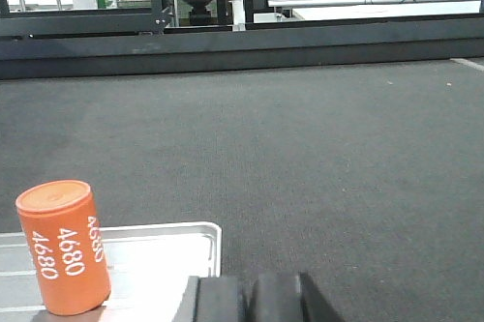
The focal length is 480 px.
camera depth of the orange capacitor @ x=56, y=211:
30.4 centimeters
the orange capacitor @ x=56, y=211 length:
9.1 centimeters
